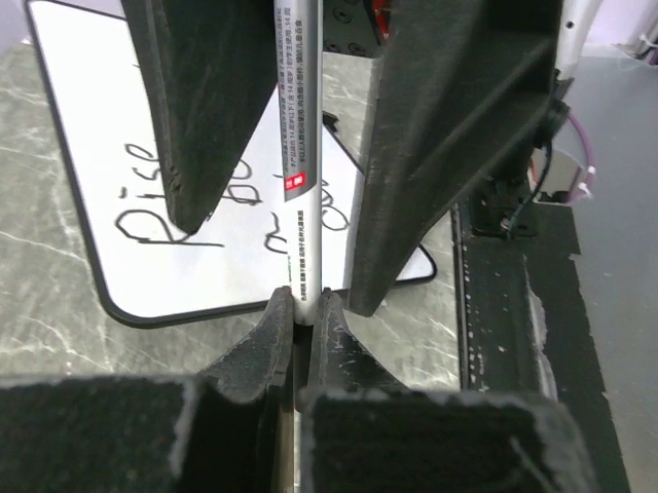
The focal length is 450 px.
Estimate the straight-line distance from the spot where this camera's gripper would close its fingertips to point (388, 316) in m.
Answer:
0.299

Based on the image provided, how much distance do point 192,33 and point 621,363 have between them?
44.3 centimetres

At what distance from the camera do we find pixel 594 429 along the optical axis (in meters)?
0.366

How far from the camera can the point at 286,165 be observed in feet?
0.375

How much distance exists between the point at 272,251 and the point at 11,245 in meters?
0.354

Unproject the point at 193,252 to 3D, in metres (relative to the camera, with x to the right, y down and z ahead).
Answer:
(-0.093, 0.004, 0.305)

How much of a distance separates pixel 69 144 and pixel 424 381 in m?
0.348

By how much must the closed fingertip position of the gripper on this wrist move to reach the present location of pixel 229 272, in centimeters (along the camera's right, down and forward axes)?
(-6.3, 0.0, 15.7)

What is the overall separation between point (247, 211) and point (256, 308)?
0.327ft

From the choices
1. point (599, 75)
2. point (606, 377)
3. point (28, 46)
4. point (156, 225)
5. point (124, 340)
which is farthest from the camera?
point (28, 46)

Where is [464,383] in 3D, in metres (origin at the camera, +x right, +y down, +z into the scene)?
(0.122, 0.123, 0.397)

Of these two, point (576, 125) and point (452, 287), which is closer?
point (452, 287)

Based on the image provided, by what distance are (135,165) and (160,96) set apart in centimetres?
24.2

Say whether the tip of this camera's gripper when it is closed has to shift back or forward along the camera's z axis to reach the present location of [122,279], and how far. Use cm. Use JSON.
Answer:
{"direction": "forward", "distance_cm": 11.5}

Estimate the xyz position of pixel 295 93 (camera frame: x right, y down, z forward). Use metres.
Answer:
(-0.008, -0.036, 0.104)

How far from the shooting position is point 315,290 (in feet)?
0.428

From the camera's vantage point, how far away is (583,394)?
382 millimetres

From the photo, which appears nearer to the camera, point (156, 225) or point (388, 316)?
point (156, 225)

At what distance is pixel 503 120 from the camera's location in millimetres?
118

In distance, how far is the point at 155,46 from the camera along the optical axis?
117 millimetres

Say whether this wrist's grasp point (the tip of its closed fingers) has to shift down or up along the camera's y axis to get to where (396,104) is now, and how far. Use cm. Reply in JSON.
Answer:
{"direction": "up", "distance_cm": 4.6}

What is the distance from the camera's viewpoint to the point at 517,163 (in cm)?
49.6

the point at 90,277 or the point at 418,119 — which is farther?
the point at 90,277

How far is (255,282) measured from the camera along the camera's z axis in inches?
12.20

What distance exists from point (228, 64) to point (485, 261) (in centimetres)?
39.0

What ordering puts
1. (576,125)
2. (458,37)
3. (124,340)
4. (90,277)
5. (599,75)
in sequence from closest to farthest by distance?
(458,37) < (124,340) < (90,277) < (576,125) < (599,75)

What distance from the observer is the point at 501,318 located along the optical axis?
0.429 m
